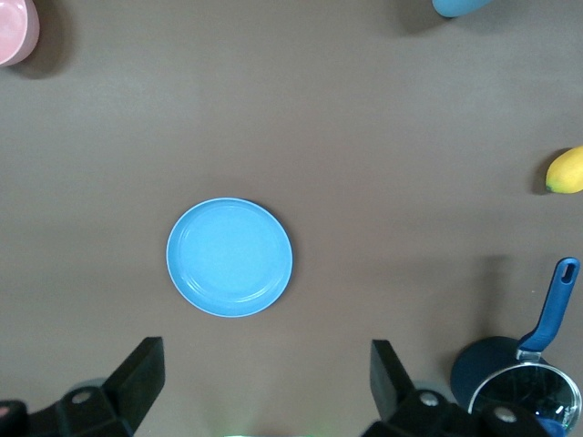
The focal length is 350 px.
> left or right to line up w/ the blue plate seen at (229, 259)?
Left.
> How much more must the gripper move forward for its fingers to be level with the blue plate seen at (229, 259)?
Around 40.7 cm to go.
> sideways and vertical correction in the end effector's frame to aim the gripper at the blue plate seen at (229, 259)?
Move 9.0 cm to the left and 5.1 cm down.
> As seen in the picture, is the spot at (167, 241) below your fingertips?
No.
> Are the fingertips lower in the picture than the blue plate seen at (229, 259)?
Yes.
